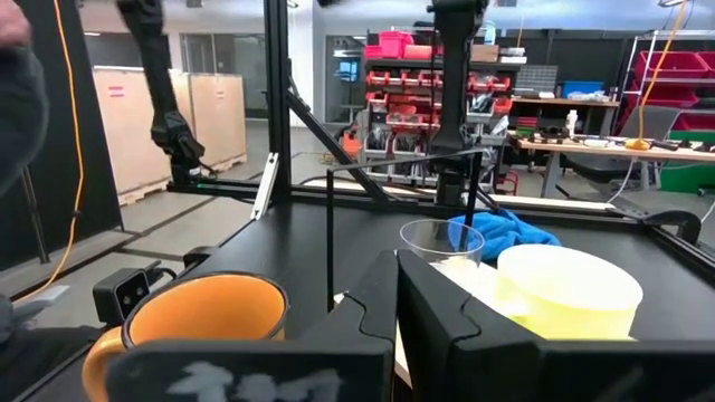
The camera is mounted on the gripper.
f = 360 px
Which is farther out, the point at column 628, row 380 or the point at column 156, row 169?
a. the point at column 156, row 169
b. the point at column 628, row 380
a. the point at column 156, row 169
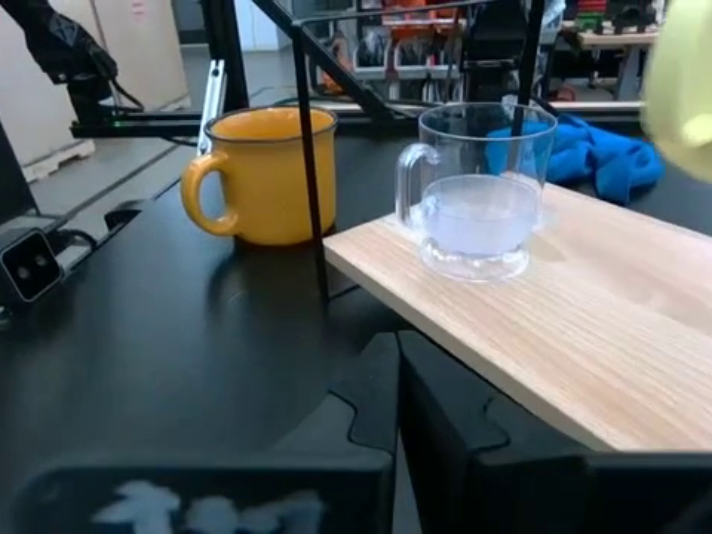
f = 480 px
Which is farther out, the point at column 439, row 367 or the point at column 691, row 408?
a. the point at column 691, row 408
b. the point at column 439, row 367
a. the point at column 691, row 408
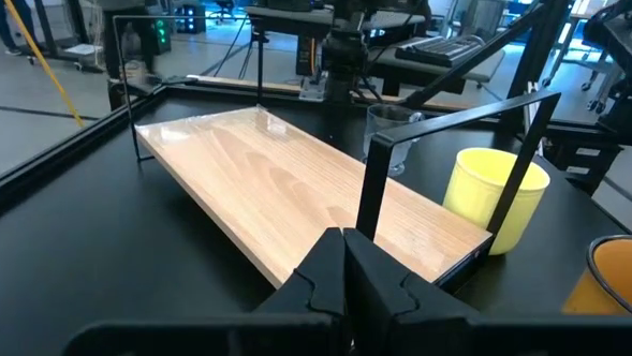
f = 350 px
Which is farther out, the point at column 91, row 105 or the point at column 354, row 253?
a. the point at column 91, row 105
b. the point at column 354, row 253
a. the point at column 91, row 105
